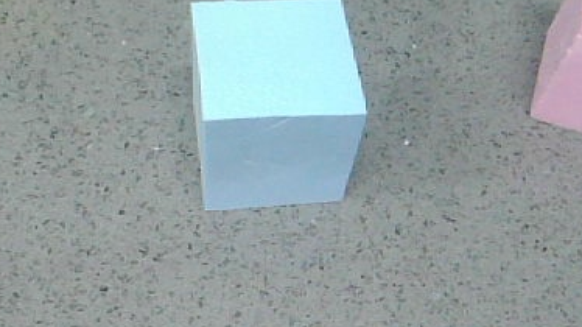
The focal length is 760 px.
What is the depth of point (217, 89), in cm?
27.5
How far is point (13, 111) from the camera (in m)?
0.34
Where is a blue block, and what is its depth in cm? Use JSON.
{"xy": [279, 97], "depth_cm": 27.7}
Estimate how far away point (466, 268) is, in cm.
31.8
